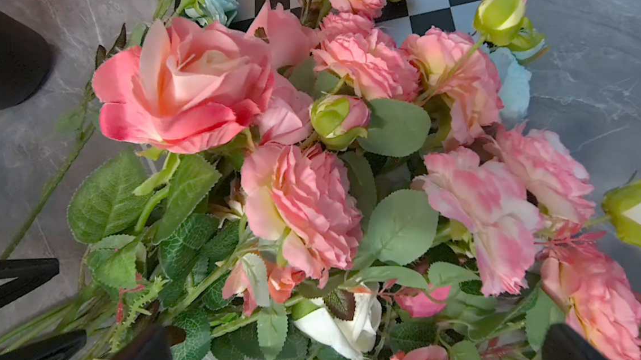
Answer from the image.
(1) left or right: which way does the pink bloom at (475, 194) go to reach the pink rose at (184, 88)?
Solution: Left
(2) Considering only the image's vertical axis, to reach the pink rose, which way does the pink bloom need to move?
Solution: Up
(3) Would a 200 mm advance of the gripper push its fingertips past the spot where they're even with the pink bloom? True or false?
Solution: True
